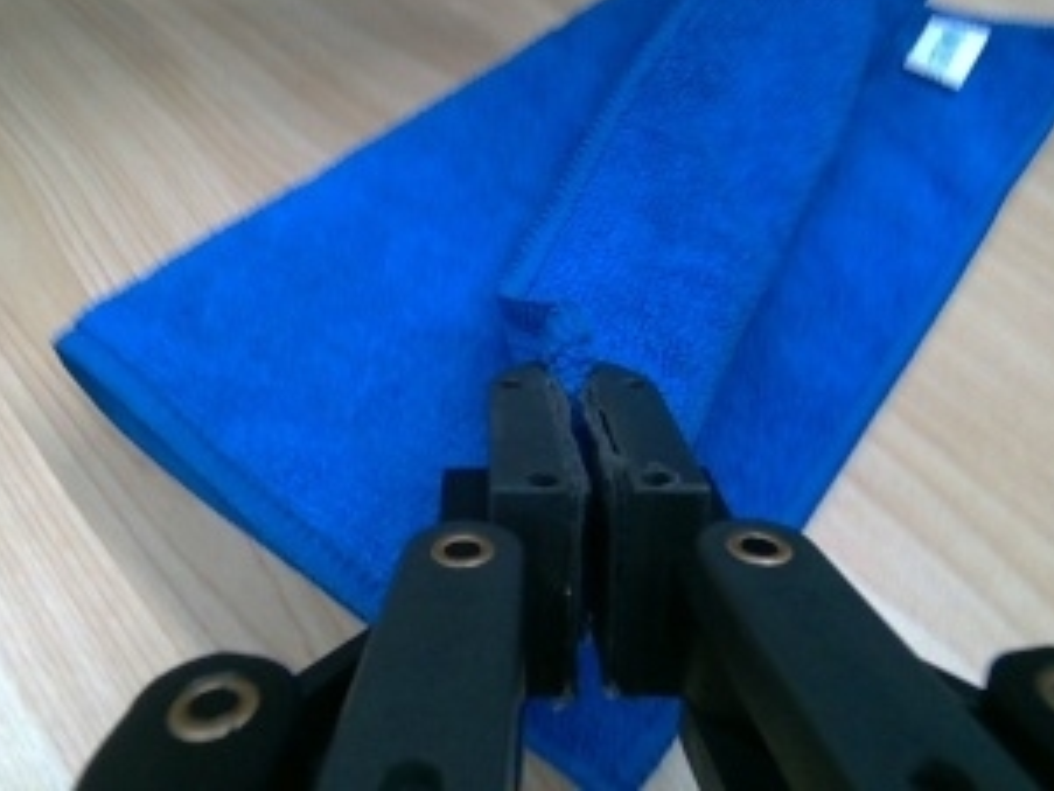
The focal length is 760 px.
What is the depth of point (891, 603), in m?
0.160
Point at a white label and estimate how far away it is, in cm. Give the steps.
Position in the image: (947, 47)
Endpoints: (921, 36), (974, 62)
Apparent size = √((974 − 921)² + (62 − 36)²) = 59 px
Actual size ≈ 2.0 cm
Depth = focal length × actual size ÷ apparent size = 760 × 2.0 ÷ 59 = 25.8 cm
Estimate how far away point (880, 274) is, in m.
0.209
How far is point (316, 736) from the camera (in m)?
0.062
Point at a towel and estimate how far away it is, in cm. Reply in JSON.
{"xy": [463, 281], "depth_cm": 18.3}
